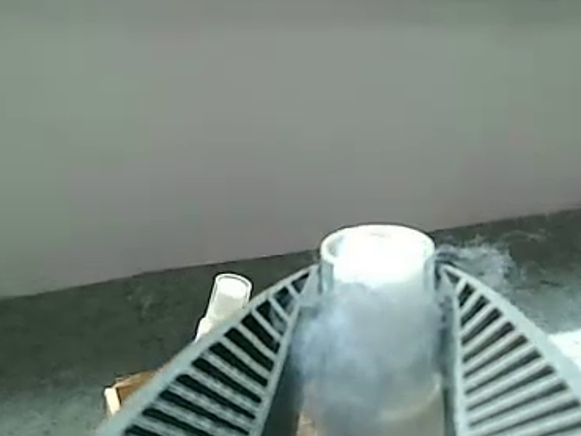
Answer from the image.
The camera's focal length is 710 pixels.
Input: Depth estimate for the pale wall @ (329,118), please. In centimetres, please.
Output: It's roughly 54.6cm from the lens.
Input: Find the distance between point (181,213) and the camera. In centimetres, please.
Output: The depth is 54.5cm.
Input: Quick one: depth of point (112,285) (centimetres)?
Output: Roughly 55.2cm from the viewpoint.
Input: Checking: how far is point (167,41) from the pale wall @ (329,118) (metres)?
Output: I'd say 0.142m.
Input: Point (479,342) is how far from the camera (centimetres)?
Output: The depth is 10.8cm.
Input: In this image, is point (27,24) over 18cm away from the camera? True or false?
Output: true
